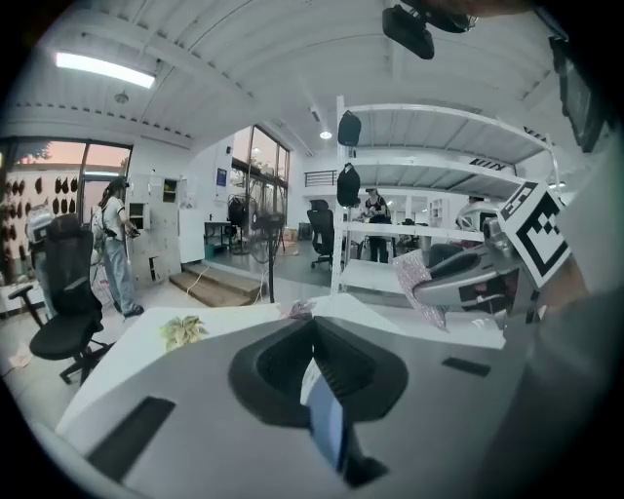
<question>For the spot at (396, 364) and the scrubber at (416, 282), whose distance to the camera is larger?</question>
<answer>It would be the scrubber at (416, 282).</answer>
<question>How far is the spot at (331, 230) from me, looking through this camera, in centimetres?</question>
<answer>Looks like 209.4 centimetres.</answer>
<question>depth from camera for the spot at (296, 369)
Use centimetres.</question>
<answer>Estimated at 8.3 centimetres.</answer>
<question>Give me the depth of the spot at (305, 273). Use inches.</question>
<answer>About 83.9 inches from the camera.</answer>
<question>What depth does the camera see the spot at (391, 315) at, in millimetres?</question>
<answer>1204 millimetres, roughly.</answer>
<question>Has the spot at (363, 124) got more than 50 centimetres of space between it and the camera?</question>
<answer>Yep</answer>
